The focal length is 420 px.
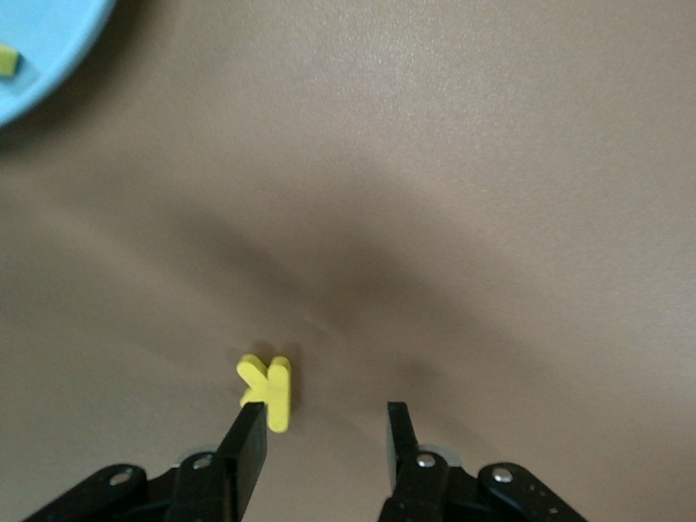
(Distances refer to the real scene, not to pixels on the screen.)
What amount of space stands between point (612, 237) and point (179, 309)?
0.593 ft

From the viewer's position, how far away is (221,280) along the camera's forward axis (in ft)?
0.58

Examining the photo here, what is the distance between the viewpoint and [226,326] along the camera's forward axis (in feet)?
0.60

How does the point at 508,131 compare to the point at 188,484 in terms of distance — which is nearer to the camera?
the point at 188,484

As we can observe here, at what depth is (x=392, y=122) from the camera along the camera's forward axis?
158 millimetres

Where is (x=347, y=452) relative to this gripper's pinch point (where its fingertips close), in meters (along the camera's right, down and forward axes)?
(0.008, 0.026, 0.033)

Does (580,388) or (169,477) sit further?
(580,388)

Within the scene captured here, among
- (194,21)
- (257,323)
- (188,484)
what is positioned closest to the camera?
(188,484)

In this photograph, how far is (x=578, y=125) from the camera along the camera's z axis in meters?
0.16

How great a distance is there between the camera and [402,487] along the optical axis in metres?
0.10

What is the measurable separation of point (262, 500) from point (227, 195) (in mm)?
149

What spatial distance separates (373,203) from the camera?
0.545 ft

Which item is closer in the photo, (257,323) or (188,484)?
(188,484)

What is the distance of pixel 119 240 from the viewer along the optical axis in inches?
6.78

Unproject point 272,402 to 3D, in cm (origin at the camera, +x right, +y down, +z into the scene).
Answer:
(-3.5, 6.0, 18.5)

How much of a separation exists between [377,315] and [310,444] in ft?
0.23

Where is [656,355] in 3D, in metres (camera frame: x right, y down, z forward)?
(0.132, 0.039, 0.180)

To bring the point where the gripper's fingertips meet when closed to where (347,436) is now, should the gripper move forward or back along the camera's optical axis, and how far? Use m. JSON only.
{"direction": "forward", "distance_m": 0.031}

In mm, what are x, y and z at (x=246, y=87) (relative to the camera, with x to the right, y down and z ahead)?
(-39, -66, 156)

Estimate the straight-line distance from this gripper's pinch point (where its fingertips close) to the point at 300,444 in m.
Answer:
0.04

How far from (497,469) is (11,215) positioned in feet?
0.66

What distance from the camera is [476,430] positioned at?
192 mm

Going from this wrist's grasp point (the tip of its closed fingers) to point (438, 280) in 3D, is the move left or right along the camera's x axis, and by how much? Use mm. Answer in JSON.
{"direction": "right", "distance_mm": 46}

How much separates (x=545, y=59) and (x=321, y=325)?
5.25 inches

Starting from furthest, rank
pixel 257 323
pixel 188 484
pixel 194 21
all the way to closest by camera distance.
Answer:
pixel 257 323 > pixel 194 21 > pixel 188 484

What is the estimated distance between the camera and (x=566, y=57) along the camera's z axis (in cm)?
15.0

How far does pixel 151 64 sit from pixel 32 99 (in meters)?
0.04
